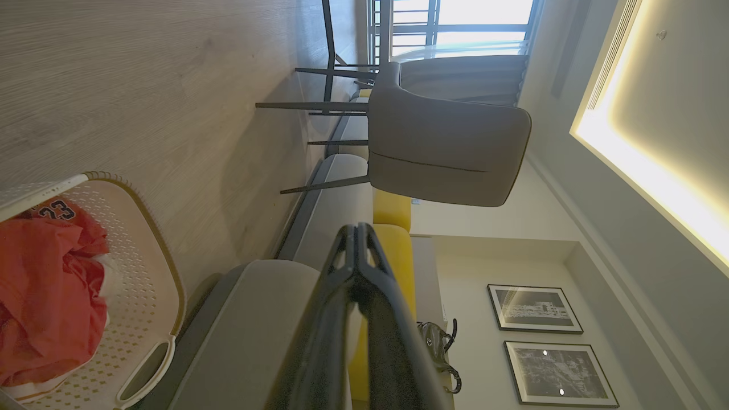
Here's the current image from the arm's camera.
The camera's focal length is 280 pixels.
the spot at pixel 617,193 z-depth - 230.3 centimetres
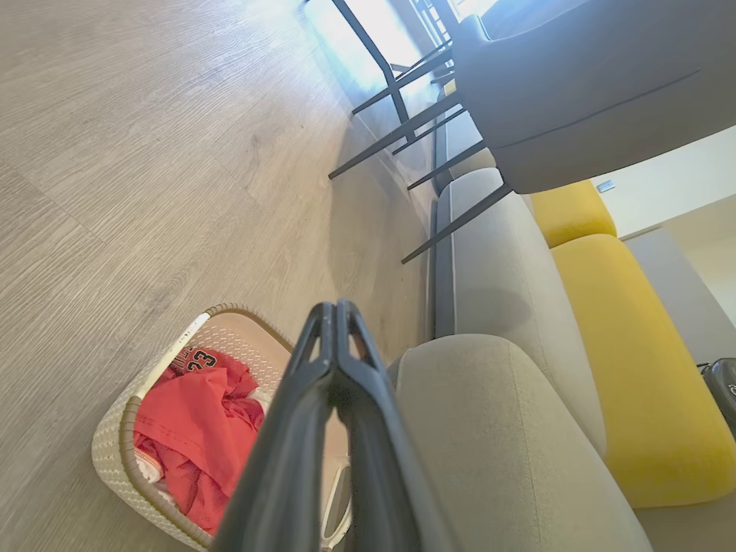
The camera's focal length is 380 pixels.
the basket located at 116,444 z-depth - 31.3 centimetres
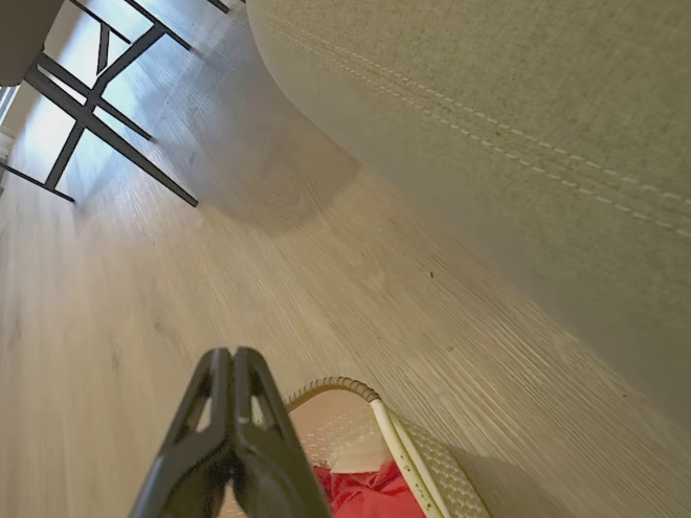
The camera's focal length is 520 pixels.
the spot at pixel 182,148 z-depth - 122.7 centimetres
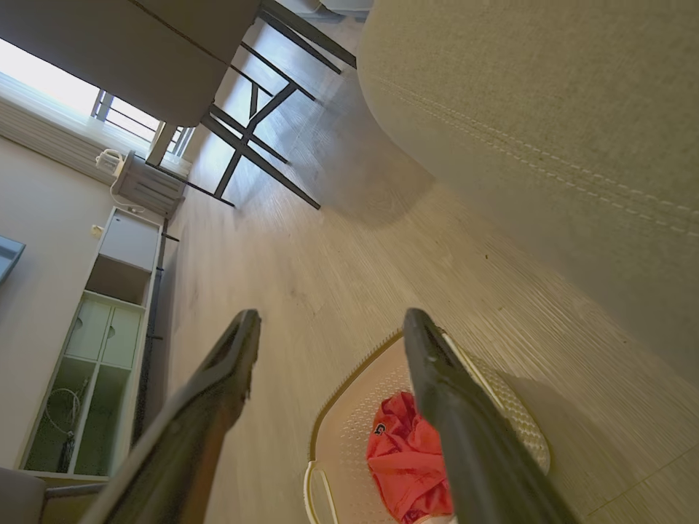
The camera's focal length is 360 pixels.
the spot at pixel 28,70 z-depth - 254.2 centimetres
